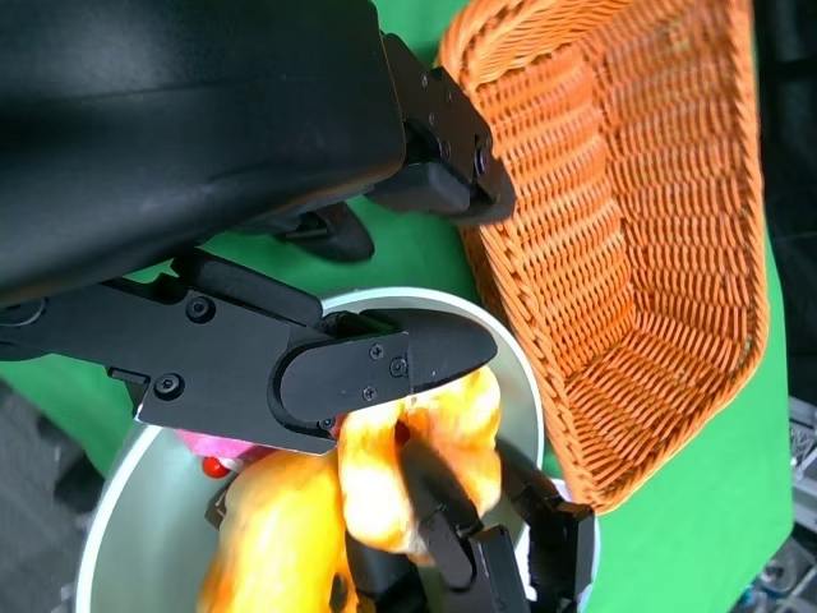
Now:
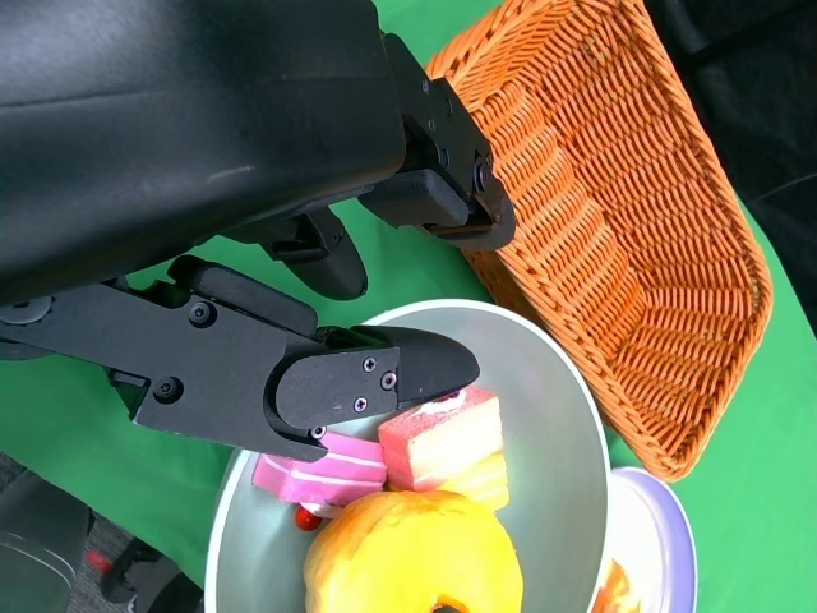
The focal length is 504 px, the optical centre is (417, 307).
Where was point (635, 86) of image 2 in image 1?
[703, 92]
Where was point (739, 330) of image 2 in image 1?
[715, 382]
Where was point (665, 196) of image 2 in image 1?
[692, 222]
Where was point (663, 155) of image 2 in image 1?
[705, 178]
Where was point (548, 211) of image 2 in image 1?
[563, 202]
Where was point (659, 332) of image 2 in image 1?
[635, 358]
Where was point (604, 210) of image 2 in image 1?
[623, 216]
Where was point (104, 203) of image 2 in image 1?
on the gripper
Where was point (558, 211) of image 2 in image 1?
[574, 204]
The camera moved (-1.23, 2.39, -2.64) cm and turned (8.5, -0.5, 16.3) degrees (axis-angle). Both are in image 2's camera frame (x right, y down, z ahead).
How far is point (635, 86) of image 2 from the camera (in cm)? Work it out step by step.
In image 1: (703, 92)
Lens distortion: small
With the camera's turn undone = (703, 92) rotated by (-8.5, 0.5, -16.3) degrees = (634, 107)
Shift in y = 107 − 86 = 21 px
Pixels from centre = 107 − 307 = -200 px
Depth = (focal length × move down − pixels from centre × move ahead) / shift = (504 × 2.39 − (-200) × (-2.64)) / 21 = (1204.56 − 528) / 21 = 676.56 / 21 = 32.2 cm
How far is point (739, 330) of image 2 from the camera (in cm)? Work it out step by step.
In image 1: (715, 382)
Lens distortion: small
With the camera's turn undone = (715, 382) rotated by (-8.5, 0.5, -16.3) degrees = (747, 369)
Shift in y = 369 − 330 = 39 px
Pixels from centre = 369 − 307 = 62 px
Depth = (focal length × move down − pixels from centre × move ahead) / shift = (504 × 2.39 − 62 × (-2.64)) / 39 = (1204.56 − (-163.68)) / 39 = 1368.24 / 39 = 35.1 cm
